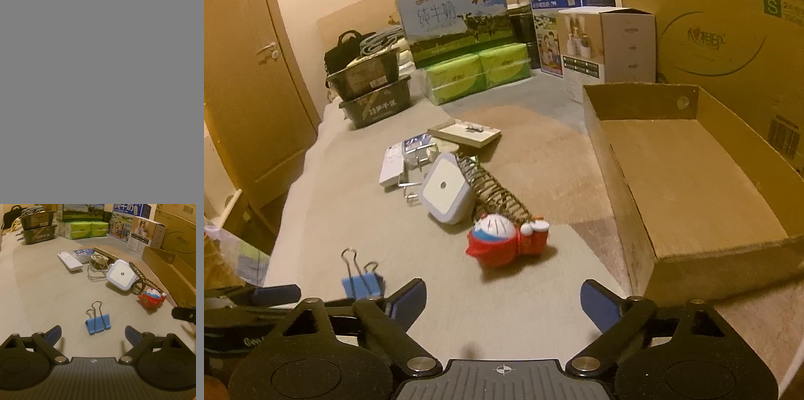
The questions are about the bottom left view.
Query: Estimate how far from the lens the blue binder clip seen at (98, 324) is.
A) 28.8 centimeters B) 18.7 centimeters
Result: B
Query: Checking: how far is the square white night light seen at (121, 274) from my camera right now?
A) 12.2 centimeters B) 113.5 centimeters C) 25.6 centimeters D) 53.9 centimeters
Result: C
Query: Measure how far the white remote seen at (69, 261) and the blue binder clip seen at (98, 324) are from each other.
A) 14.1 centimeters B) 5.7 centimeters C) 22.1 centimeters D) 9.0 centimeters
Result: C
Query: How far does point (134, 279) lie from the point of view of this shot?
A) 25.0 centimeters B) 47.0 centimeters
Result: A
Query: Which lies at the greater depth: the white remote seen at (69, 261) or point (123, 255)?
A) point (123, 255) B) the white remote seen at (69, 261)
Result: A
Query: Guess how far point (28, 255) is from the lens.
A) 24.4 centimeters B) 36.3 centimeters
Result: B
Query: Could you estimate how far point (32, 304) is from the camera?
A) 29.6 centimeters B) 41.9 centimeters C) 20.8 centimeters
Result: C
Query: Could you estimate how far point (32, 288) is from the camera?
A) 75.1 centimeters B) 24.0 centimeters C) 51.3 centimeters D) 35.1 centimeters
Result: B
